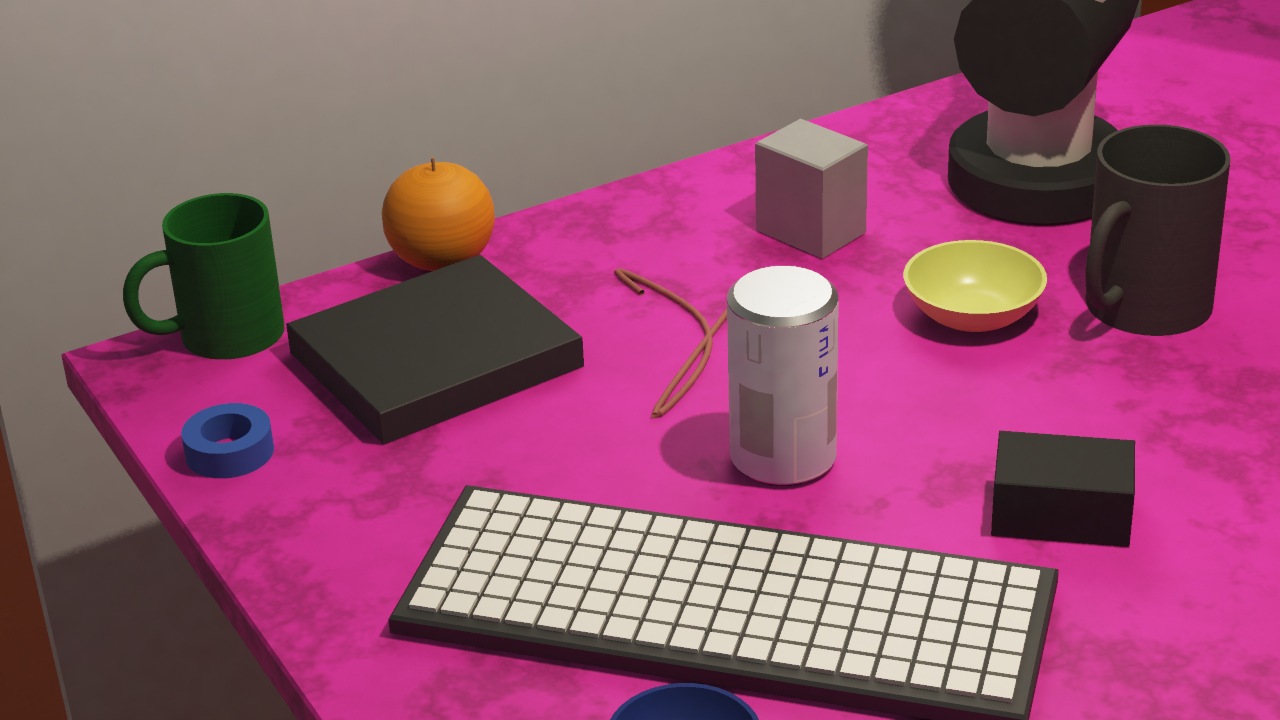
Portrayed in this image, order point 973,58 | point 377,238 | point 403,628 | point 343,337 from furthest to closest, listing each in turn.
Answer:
point 377,238 → point 973,58 → point 343,337 → point 403,628

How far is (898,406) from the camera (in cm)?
147.3

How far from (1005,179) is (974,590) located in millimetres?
447

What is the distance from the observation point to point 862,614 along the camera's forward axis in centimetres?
127.5

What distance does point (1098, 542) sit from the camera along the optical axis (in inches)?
52.94

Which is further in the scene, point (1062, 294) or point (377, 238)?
point (377, 238)

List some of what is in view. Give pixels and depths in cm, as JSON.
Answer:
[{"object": "can", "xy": [782, 375], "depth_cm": 135.7}]

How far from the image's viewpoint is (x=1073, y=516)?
133.8 cm

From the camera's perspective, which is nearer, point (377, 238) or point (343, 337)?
point (343, 337)

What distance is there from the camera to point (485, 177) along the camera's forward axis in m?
1.929

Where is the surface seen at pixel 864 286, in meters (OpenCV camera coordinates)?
(0.156, -0.051, 1.597)

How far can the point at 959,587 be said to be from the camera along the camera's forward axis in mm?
1291

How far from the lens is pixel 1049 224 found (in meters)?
1.656

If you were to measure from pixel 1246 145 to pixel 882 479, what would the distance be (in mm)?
518

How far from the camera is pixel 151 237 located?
5.881 ft

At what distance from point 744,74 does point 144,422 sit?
73.2 centimetres

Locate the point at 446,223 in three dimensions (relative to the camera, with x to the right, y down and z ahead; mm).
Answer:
(-134, -94, 1589)

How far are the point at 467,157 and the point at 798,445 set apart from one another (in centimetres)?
61.7
